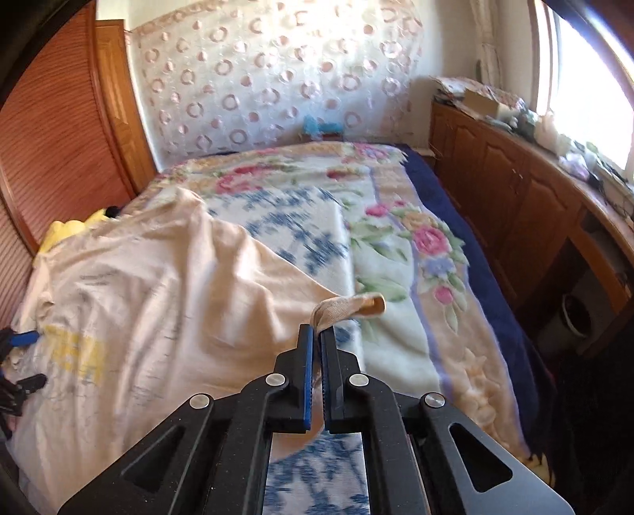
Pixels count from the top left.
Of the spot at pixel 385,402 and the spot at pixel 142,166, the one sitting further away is the spot at pixel 142,166.
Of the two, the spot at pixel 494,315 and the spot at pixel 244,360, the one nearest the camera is the spot at pixel 244,360.
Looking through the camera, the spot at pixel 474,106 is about 98cm away.
